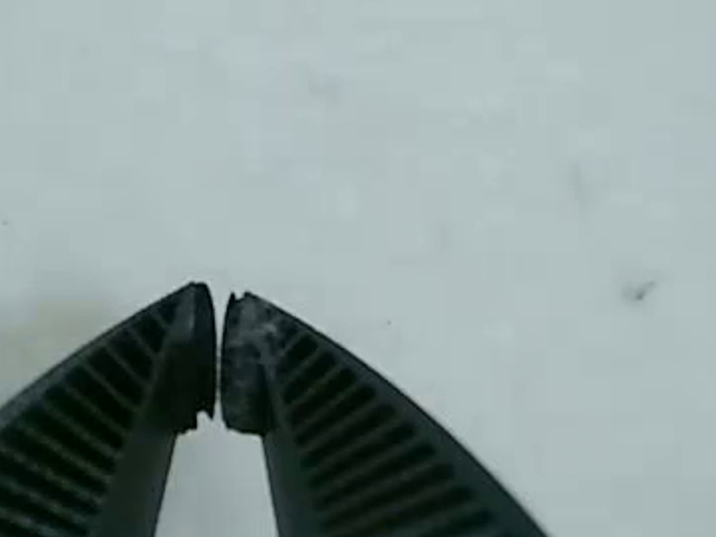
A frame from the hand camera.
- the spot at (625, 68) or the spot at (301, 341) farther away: the spot at (625, 68)
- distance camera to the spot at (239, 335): 120 mm
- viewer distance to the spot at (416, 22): 163 mm
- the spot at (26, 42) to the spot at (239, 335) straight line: 62 mm
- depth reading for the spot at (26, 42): 139 mm
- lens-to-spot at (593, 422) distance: 175 mm
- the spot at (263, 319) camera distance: 122 mm
